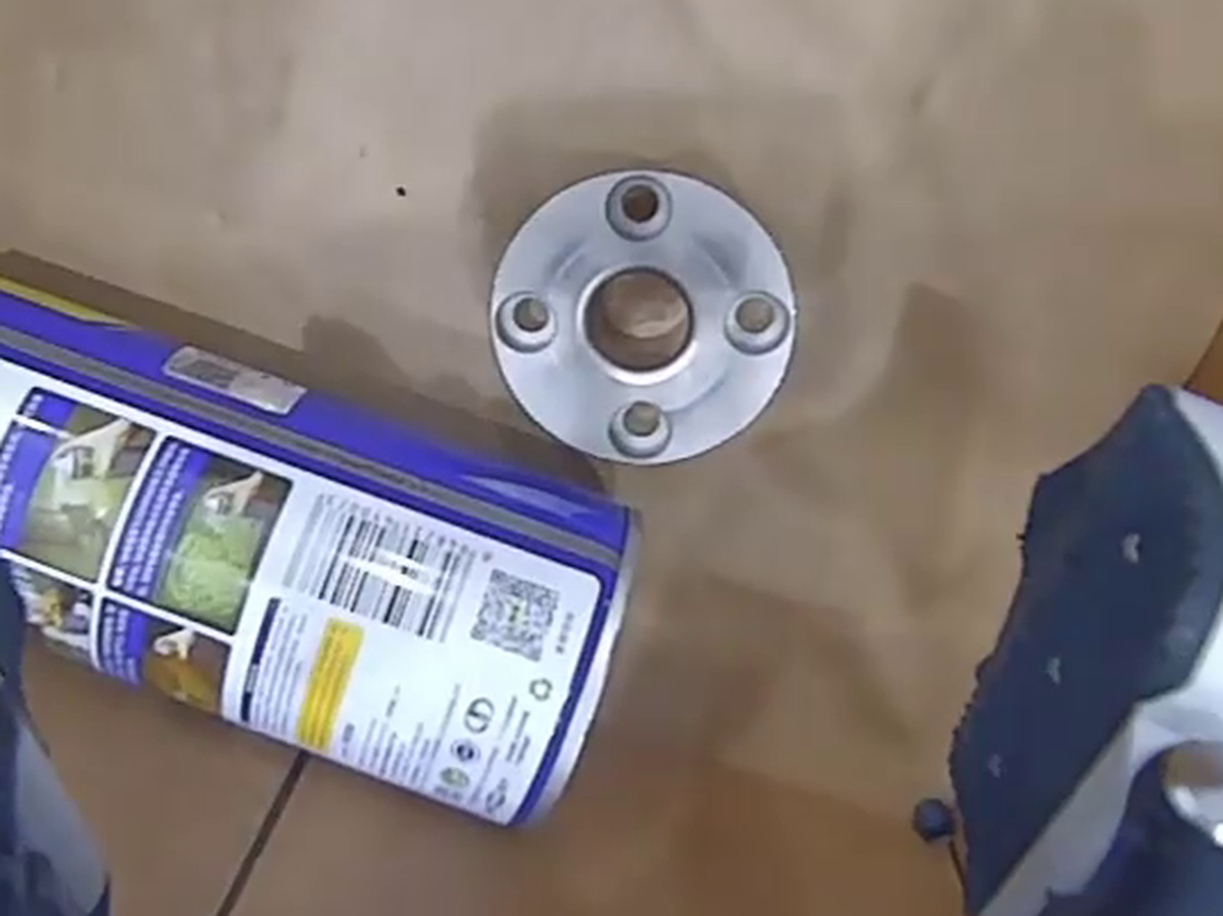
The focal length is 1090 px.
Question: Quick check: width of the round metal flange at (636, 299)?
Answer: The span of the round metal flange at (636, 299) from edge to edge is 5.7 cm.

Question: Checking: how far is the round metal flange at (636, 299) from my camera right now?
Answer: In this image, the depth of the round metal flange at (636, 299) is roughly 20.2 cm.

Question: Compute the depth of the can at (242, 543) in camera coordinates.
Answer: The can at (242, 543) is at a depth of 18.5 cm.

